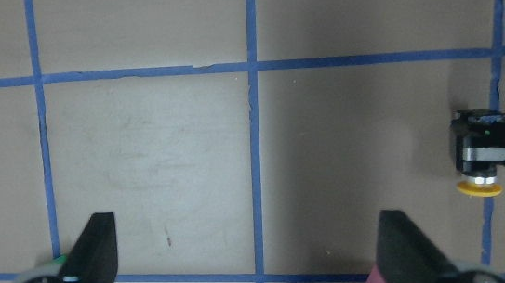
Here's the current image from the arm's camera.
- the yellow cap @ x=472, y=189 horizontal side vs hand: right
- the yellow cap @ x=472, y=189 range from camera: 415 mm
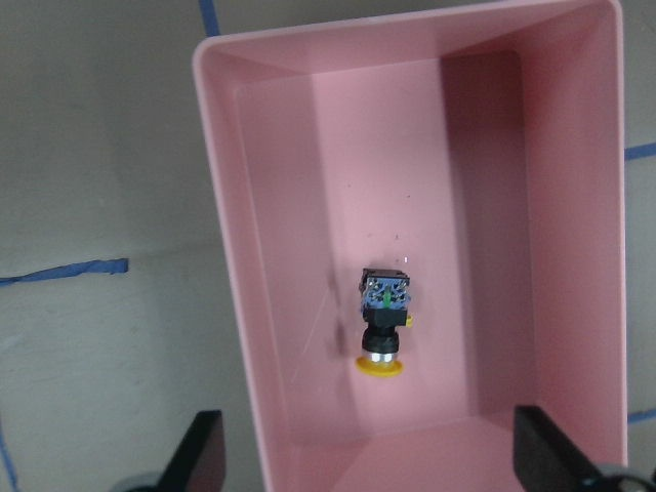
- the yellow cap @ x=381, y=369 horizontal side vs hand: right
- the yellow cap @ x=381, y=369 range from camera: 362 mm
